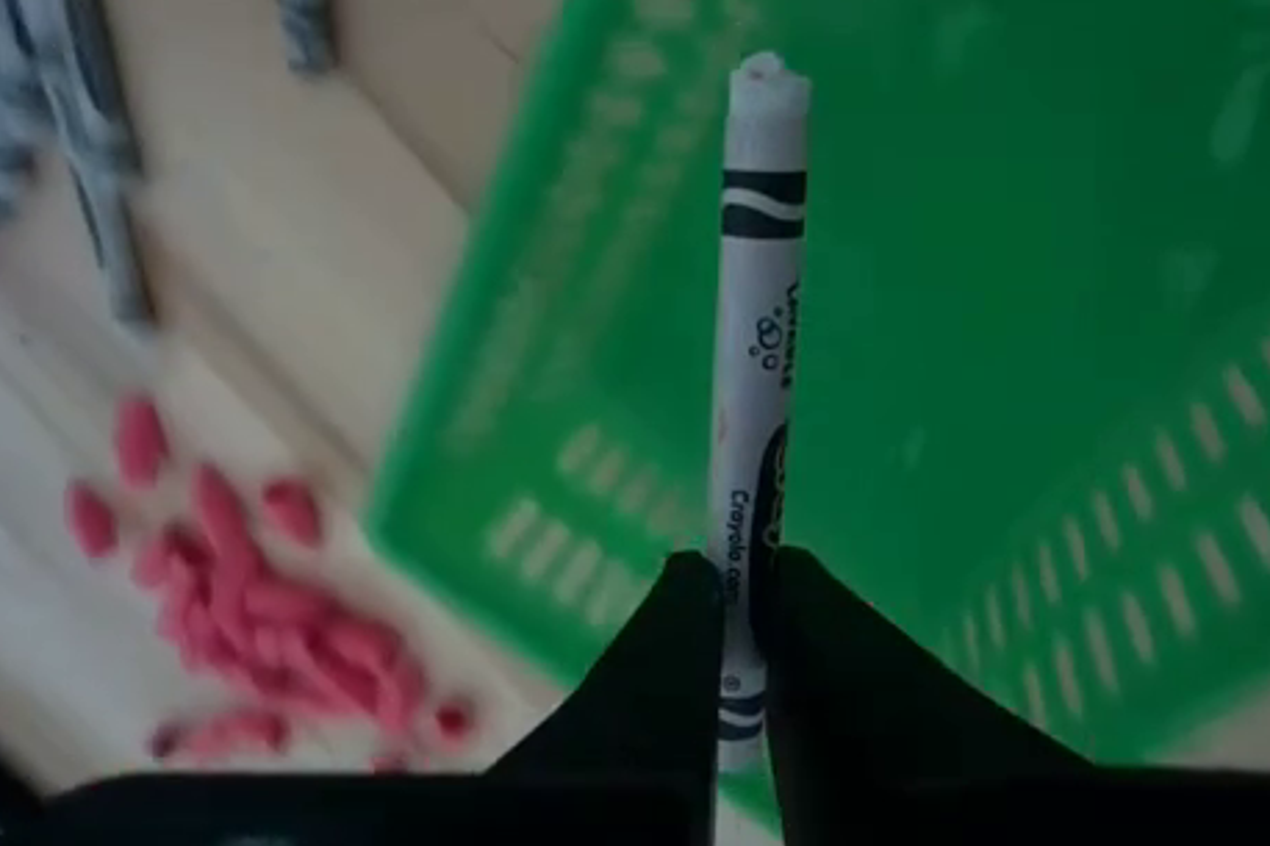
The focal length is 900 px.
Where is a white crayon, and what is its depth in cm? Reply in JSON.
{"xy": [752, 378], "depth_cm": 9.3}
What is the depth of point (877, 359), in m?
0.165
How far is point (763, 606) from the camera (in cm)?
9.3
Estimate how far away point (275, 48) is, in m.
0.185
